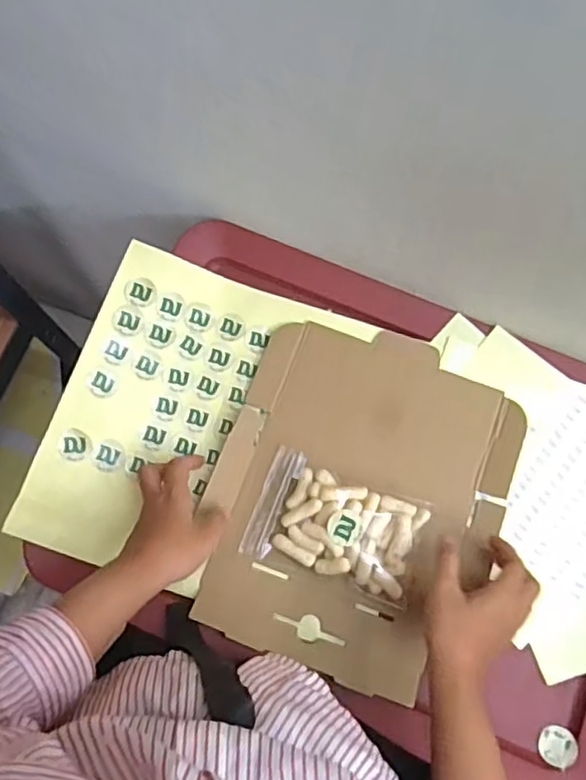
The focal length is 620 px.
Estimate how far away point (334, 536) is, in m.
0.513
